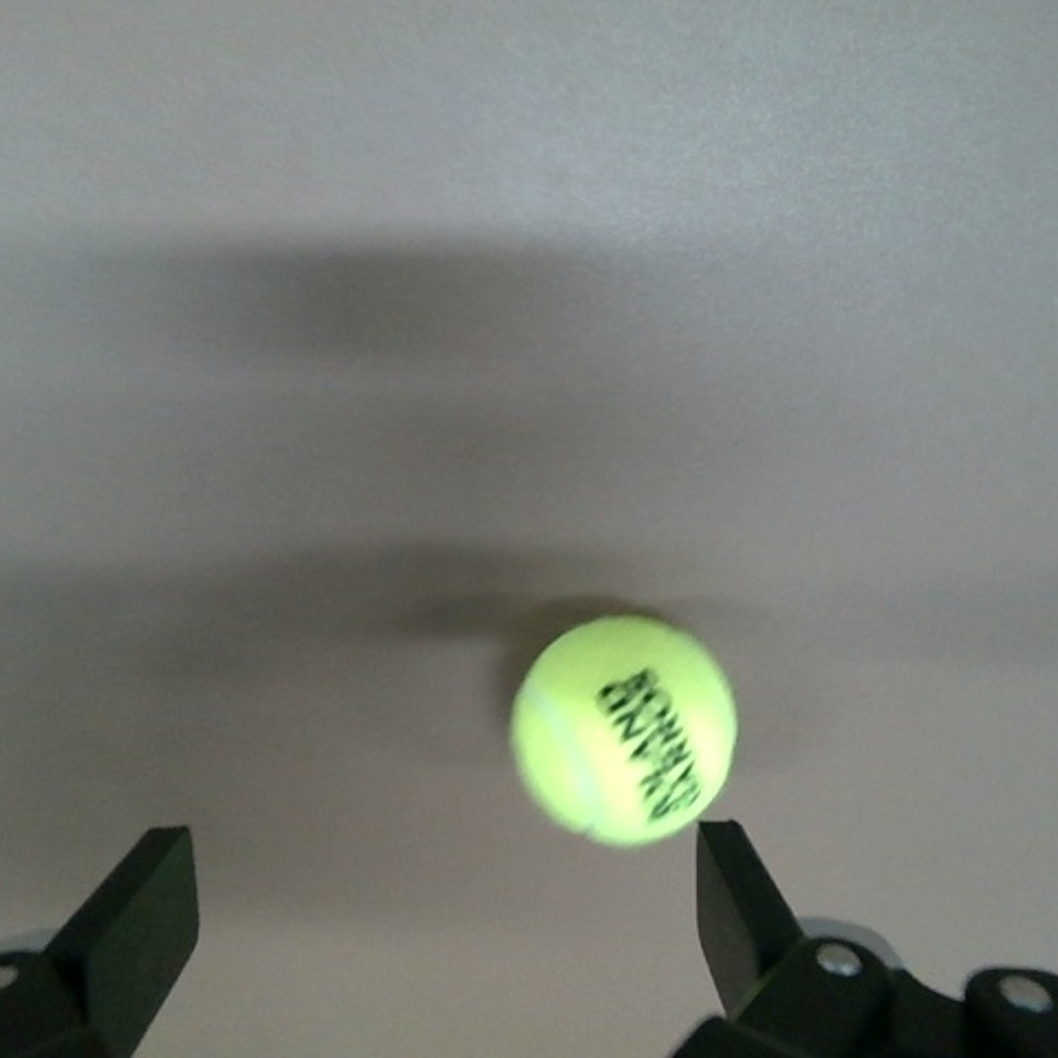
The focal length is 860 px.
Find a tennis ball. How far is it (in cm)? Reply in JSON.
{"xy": [622, 710], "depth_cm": 24.0}
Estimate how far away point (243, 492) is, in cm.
28.1
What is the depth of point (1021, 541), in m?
0.276
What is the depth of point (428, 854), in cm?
32.7
